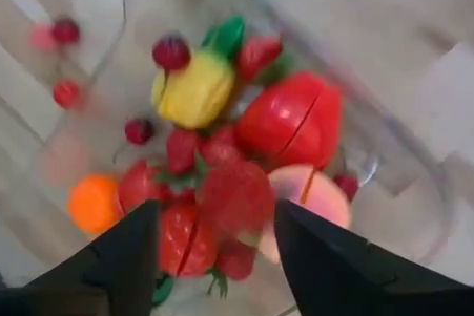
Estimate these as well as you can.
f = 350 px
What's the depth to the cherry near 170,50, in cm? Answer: about 20.3 cm
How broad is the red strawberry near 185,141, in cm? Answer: about 2.0 cm
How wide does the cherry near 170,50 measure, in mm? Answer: about 22 mm
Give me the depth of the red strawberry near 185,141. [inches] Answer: about 8.8 in
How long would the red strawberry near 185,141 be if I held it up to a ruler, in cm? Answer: about 3.2 cm
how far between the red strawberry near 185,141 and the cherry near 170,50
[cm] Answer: about 5.7 cm
